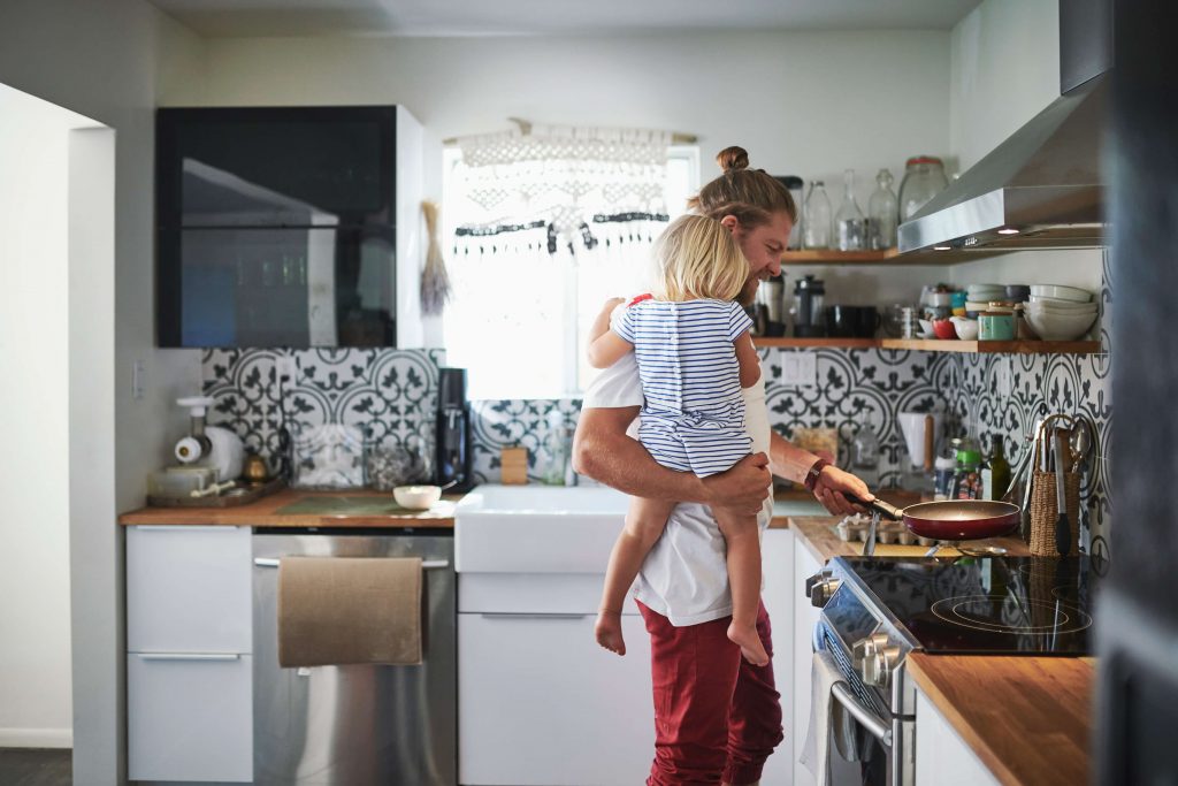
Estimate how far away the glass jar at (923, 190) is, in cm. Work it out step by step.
Edge pixels: (910, 157), (909, 219)
Physical size ≈ 20.3 cm
Size in pixels = √((910 - 909)² + (219 - 157)²) = 62 px
Focal length ≈ 990 px
Depth = focal length · physical size / size in pixels = 990 · 20.3 / 62 = 324.1 cm
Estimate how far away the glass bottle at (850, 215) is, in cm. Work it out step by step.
Edge pixels: (849, 170), (853, 251)
Physical size ≈ 26.7 cm
Size in pixels = √((853 - 849)² + (251 - 170)²) = 81 px
Depth = focal length · physical size / size in pixels = 990 · 26.7 / 81 = 326.3 cm
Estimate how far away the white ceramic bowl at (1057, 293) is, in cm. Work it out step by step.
Edge pixels: (1029, 290), (1093, 296)
Physical size ≈ 15.1 cm
Size in pixels = √((1093 - 1029)² + (296 - 290)²) = 64 px
Depth = focal length · physical size / size in pixels = 990 · 15.1 / 64 = 233.6 cm
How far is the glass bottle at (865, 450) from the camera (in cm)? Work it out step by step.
Edge pixels: (867, 420), (867, 485)
Physical size ≈ 22.7 cm
Size in pixels = 485 - 420 = 65 px
Depth = focal length · physical size / size in pixels = 990 · 22.7 / 65 = 345.7 cm
